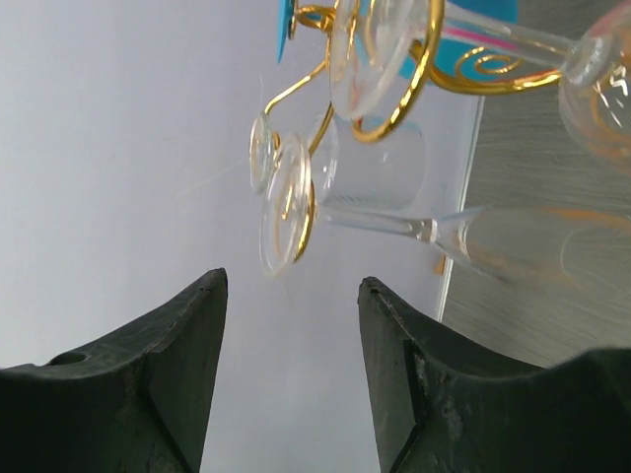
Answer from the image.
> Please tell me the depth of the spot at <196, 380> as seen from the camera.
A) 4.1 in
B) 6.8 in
A
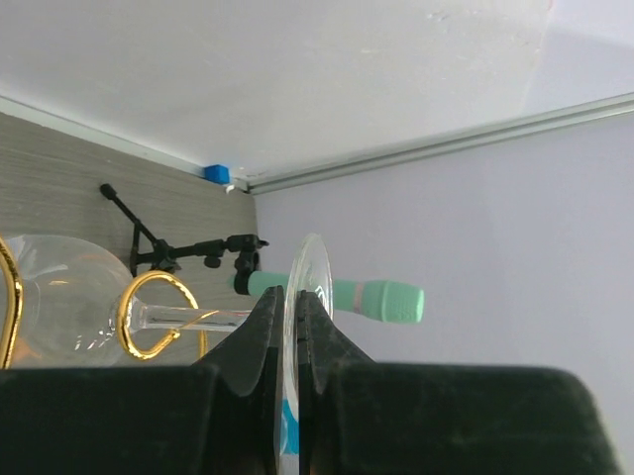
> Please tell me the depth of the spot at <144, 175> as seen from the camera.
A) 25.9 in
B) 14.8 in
A
